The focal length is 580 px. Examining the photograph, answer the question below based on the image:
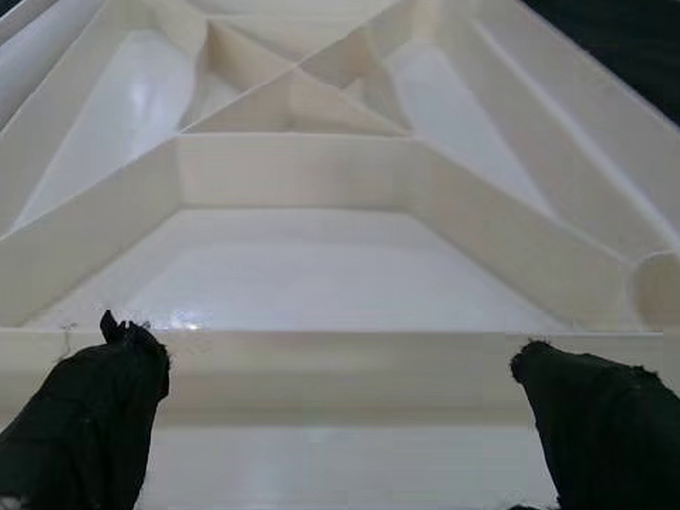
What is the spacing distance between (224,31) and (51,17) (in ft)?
0.336

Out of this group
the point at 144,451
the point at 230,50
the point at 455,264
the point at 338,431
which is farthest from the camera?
the point at 230,50

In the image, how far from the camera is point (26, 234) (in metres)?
0.172

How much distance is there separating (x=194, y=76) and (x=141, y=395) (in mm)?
275

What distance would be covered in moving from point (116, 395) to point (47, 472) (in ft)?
0.058

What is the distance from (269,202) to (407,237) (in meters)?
0.058

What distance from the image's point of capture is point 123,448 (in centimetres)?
7.5

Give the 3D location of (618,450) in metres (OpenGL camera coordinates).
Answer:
(0.036, -0.025, -0.074)

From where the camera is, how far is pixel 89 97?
31.4cm

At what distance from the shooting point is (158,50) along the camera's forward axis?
371 millimetres

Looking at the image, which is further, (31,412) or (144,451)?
(144,451)

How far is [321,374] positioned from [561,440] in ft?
0.239

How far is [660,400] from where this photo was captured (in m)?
0.073

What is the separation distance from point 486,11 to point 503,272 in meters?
0.273

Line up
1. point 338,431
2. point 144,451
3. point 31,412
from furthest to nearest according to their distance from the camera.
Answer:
point 338,431 → point 144,451 → point 31,412

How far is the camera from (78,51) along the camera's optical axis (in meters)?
0.320

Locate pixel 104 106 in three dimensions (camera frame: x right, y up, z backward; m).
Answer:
(-0.127, 0.080, -0.305)

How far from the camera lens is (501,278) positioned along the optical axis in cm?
21.2

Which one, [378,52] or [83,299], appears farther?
[378,52]

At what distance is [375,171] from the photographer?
236 millimetres

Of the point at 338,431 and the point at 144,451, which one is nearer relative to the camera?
the point at 144,451

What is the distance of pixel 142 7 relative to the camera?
0.382 metres

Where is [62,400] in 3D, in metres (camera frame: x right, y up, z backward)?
(-0.034, -0.018, -0.068)
